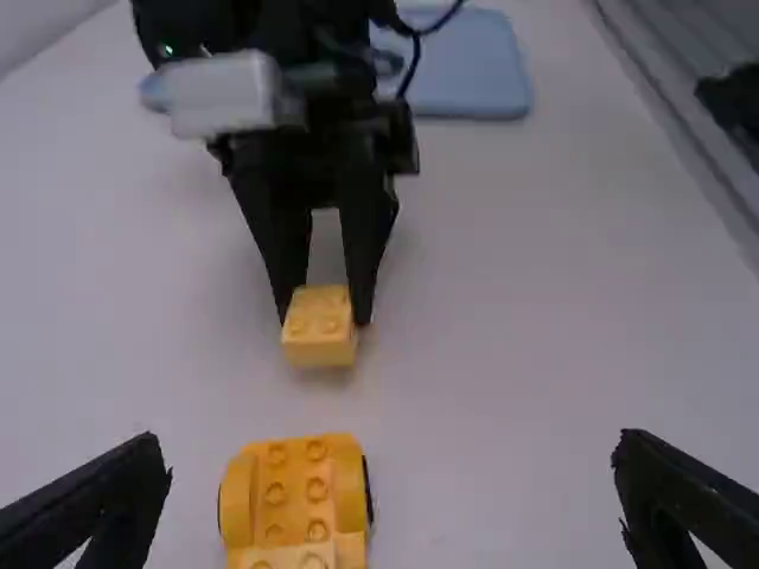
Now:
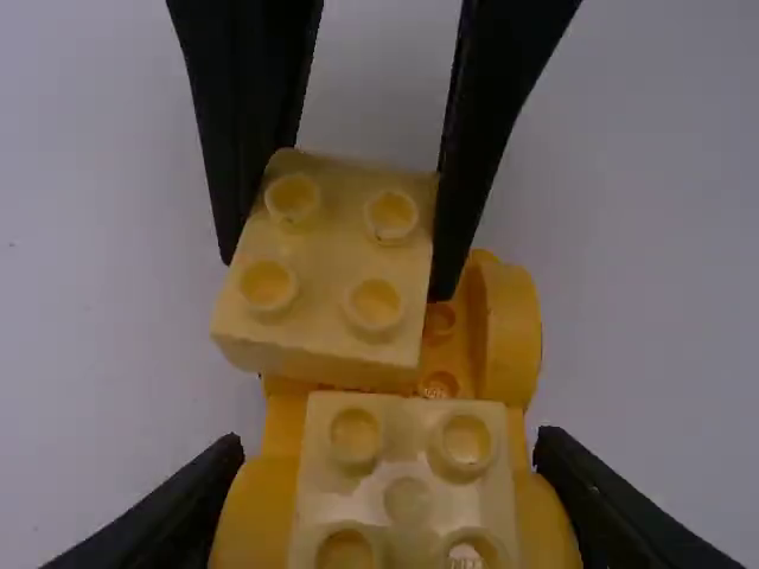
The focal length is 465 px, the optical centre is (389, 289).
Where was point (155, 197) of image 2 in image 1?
[218, 386]
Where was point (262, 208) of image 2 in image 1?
moved
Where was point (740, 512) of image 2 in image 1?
out of view
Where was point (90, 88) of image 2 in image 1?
[171, 303]
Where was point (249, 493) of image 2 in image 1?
on the gripper
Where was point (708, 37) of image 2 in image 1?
[587, 229]
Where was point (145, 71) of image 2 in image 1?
[204, 287]
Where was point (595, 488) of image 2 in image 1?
on the gripper
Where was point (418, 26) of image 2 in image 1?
hidden
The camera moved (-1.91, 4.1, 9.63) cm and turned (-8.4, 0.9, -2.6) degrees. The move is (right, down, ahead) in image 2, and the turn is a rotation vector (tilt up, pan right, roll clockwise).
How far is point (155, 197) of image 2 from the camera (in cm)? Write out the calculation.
Same point in image 1: (218, 386)
Lens distortion: small
Without the rotation = (218, 386) rotated by (8.4, -0.9, 2.6) degrees = (210, 309)
Shift in y = 309 − 197 = 112 px
Pixels from centre = 309 − 289 = 20 px
Depth = (focal length × move down − pixels from centre × move ahead) ÷ shift = (465 × 4.1 − 20 × 9.63) ÷ 112 = (1906.5 − 192.6) ÷ 112 = 1713.9 ÷ 112 = 15.3 cm
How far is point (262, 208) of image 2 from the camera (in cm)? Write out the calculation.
Same point in image 1: it moved, so can't triangulate
Estimated depth ≈ 8.2 cm
